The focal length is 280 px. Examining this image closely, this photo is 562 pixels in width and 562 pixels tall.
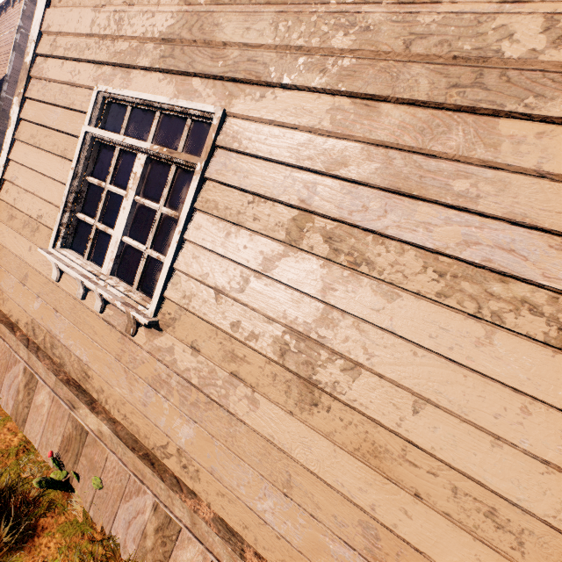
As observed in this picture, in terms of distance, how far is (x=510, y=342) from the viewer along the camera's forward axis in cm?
117

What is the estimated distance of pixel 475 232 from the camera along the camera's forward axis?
1238mm

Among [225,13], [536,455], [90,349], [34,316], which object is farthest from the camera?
[34,316]

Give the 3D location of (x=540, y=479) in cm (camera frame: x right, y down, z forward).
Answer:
(103, 79, 112)

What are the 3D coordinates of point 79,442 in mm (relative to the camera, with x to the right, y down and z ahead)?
(-1761, 1408, 2455)

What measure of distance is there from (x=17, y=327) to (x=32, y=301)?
313mm

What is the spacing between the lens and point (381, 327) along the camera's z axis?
4.50ft

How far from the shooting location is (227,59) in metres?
1.83

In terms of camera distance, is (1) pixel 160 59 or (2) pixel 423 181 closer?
(2) pixel 423 181

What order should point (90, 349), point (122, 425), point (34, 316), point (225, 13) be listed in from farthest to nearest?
point (34, 316), point (90, 349), point (122, 425), point (225, 13)

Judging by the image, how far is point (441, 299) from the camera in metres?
1.27

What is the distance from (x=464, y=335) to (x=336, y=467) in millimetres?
911

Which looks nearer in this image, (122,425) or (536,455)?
(536,455)

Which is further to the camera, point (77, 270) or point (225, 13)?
point (77, 270)

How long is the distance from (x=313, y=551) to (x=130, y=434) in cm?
141

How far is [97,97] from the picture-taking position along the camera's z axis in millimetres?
2342

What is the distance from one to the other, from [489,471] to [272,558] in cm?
124

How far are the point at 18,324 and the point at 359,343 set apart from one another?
3215 millimetres

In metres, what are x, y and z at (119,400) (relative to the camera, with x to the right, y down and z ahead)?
(-1.21, 0.90, 2.12)

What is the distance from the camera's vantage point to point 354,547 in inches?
54.3

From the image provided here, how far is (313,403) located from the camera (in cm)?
150

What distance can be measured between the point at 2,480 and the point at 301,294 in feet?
9.96

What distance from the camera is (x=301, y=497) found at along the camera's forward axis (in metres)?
1.50
